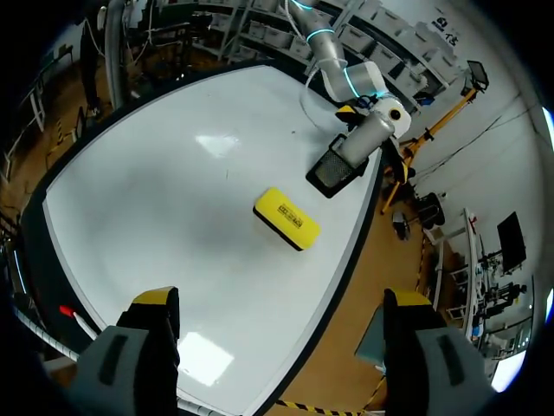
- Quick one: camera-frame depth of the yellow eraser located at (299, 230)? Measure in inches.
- It's roughly 11.3 inches from the lens.
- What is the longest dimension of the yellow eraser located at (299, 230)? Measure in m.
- Probably 0.110 meters.
